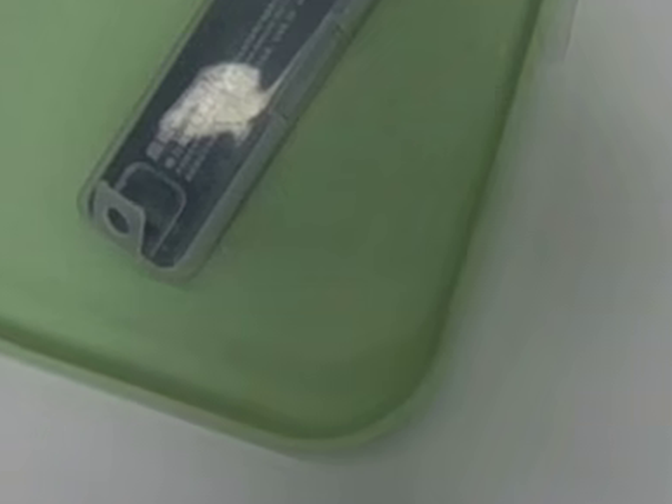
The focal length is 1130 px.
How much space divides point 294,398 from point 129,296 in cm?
5.3

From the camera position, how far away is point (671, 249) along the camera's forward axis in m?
0.269

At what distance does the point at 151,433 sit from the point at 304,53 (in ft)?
0.343

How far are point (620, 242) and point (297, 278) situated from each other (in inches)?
3.09

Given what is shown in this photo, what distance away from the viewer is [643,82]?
0.277 m

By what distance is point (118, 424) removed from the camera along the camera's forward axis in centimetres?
29.2

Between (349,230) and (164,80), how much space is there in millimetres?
61

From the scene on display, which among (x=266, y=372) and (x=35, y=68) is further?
(x=35, y=68)

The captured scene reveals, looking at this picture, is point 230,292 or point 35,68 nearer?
point 230,292

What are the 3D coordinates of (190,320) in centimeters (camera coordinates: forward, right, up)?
(29.0, -3.8, -1.8)

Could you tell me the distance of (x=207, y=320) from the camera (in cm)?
28.9

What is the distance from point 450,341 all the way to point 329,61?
0.076 metres

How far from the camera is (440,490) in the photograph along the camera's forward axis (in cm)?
27.2

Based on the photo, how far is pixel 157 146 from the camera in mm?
284

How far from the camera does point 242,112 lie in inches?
11.02

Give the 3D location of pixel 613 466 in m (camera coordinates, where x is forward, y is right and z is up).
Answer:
(0.264, 0.063, -0.050)

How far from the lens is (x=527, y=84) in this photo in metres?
0.281

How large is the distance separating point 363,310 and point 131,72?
0.092 meters

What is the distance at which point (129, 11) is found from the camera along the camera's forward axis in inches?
12.11

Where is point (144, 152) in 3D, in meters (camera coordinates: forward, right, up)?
(0.284, -0.049, 0.025)
